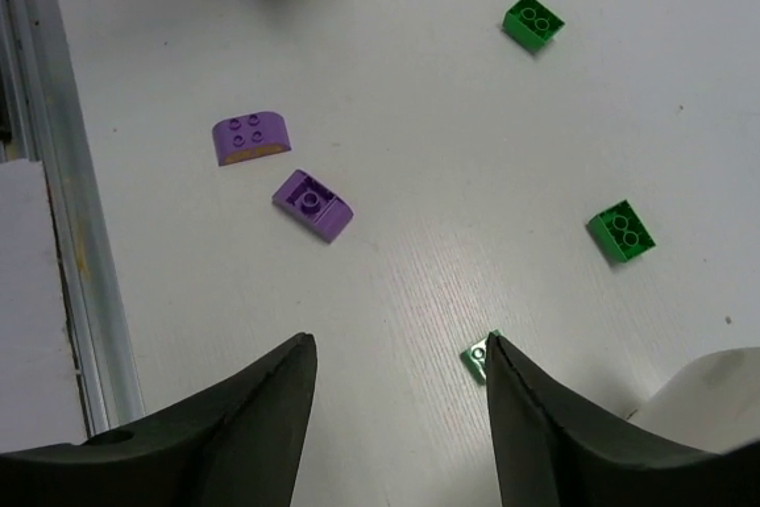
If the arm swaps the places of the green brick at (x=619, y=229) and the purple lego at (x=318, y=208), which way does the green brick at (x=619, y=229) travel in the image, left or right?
Left
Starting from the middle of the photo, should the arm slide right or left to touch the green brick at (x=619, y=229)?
Right
